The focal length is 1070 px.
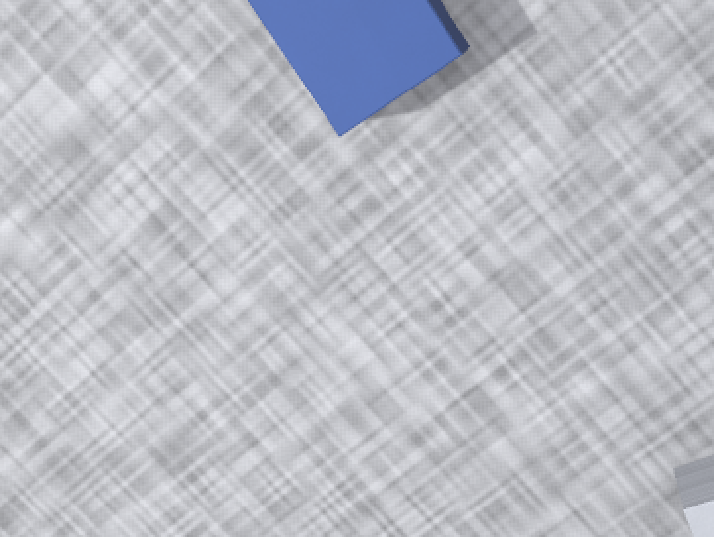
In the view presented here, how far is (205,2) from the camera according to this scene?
0.324 m

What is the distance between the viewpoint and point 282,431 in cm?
35.8

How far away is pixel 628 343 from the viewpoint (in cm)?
33.1

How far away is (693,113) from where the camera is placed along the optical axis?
309 millimetres

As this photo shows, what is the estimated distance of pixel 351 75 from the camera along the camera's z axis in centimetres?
29.2

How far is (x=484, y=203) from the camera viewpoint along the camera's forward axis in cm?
32.6

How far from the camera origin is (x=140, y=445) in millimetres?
369
